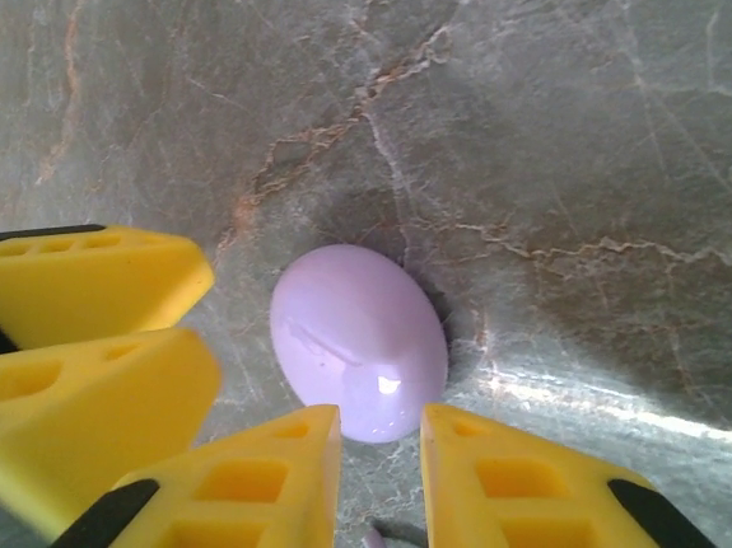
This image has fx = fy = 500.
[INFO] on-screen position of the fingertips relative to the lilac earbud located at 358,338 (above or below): below
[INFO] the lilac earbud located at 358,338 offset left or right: left 0.5 cm
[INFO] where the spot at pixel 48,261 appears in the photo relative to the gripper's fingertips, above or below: above
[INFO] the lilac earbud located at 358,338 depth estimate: 10.6 cm
